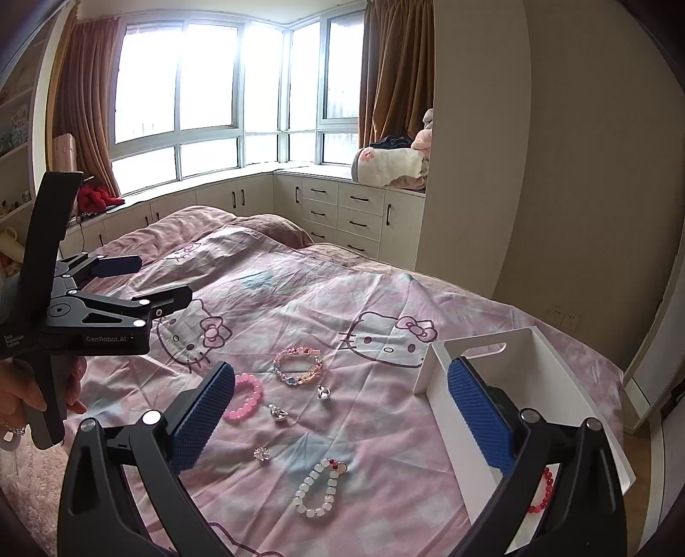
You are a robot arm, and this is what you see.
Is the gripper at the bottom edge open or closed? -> The gripper is open.
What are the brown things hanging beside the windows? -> Curtains
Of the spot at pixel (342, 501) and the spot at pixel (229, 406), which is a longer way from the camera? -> The spot at pixel (229, 406).
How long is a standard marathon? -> A standard marathon is about 42.2 kilometers long.
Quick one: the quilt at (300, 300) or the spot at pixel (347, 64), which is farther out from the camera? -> The spot at pixel (347, 64).
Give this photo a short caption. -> Sorting jewelry on a bed
